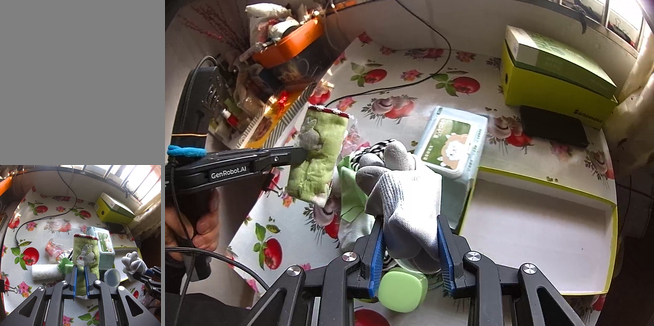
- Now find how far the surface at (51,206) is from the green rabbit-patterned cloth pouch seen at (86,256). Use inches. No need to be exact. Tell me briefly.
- Straight line: 15 inches.
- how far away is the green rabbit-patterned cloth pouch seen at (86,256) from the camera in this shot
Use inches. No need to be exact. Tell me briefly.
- 5 inches from the camera.
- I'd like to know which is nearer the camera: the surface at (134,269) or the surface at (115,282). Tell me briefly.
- The surface at (134,269), it seems.
